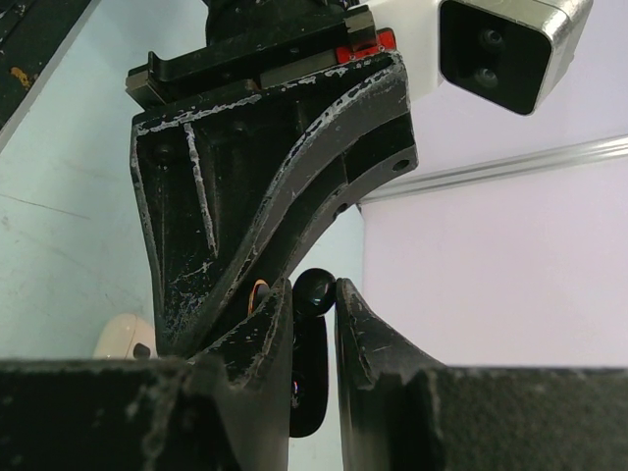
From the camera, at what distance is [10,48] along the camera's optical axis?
0.289 metres

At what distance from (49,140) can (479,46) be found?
0.295 meters

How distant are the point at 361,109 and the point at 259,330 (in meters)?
0.081

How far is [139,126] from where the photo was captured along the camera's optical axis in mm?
152

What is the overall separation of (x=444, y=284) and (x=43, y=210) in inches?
28.69

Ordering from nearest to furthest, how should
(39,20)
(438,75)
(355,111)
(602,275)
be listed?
(355,111)
(438,75)
(39,20)
(602,275)

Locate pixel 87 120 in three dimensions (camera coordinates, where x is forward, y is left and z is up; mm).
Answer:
(337, 182, 93)

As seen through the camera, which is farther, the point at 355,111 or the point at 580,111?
the point at 580,111

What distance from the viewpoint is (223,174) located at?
0.152 metres

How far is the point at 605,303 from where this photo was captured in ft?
2.318

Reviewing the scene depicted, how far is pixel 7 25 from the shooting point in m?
0.289

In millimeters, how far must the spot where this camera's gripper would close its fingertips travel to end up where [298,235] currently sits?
26

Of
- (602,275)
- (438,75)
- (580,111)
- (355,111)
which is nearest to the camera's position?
(355,111)

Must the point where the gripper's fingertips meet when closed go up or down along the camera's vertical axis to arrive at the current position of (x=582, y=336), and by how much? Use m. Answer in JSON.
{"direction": "down", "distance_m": 0.150}

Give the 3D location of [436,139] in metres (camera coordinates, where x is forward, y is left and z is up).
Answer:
(0.891, -0.257, 0.202)

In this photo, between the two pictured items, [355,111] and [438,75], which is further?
[438,75]

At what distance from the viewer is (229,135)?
0.502 ft

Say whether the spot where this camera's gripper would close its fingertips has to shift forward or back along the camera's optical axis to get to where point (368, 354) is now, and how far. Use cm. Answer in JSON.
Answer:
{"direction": "back", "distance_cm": 6.9}

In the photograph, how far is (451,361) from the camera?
0.768 meters

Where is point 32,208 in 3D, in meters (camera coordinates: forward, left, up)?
(0.285, 0.191, 0.018)

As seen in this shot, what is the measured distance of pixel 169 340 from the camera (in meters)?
0.139

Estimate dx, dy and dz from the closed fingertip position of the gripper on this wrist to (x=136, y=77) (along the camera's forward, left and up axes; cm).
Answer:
(0.1, 6.3, 7.5)

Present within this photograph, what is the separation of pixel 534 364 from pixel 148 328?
2.104 feet

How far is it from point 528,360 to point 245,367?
76.6 centimetres

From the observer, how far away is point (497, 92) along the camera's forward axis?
157 mm

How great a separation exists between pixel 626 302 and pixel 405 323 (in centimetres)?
37.4

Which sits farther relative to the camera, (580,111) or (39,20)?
(580,111)
